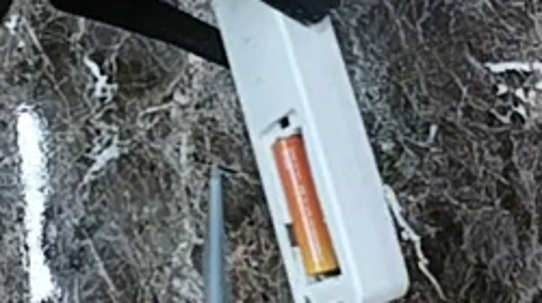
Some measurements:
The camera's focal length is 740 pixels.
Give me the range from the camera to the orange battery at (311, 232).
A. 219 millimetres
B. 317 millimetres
A
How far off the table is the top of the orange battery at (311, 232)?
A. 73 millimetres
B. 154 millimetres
B
